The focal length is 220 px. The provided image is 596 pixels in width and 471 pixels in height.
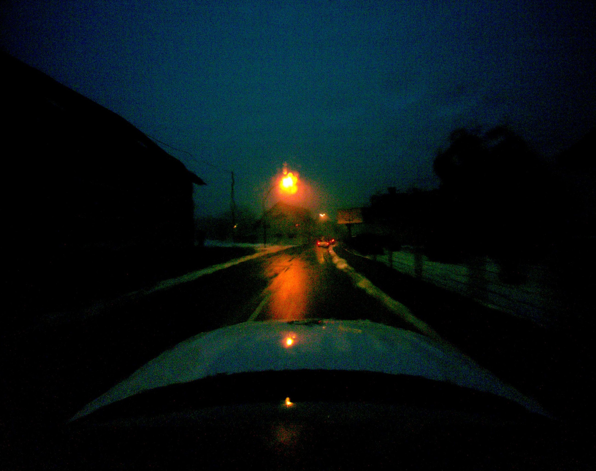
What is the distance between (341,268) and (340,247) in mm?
14905

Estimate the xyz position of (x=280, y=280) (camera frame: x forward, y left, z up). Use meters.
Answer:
(7.73, 0.75, -1.59)

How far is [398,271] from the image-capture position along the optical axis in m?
8.80

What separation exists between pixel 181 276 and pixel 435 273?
865 cm

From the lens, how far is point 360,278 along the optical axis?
24.2 ft

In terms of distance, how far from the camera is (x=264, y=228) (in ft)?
174

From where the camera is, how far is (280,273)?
909cm

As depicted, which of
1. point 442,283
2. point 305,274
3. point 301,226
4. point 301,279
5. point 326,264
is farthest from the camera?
point 301,226

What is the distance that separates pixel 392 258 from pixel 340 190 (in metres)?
16.6

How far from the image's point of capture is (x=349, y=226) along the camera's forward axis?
82.4 feet

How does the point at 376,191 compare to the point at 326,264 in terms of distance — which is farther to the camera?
the point at 376,191

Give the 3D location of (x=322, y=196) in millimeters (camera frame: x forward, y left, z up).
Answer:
(25307, -2286, 4165)

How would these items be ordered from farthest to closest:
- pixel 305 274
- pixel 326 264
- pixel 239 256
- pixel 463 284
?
pixel 239 256, pixel 326 264, pixel 305 274, pixel 463 284

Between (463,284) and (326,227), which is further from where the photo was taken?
(326,227)

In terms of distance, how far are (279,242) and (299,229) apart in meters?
5.64

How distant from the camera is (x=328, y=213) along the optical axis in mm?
25517

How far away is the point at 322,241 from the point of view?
3632 centimetres

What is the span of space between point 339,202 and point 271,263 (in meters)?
14.8

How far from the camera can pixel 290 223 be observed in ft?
169

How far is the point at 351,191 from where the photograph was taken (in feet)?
81.1

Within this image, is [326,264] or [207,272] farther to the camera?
[326,264]

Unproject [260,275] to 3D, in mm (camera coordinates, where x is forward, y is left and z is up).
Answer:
(8902, 1647, -1618)

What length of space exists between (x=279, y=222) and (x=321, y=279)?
1763 inches
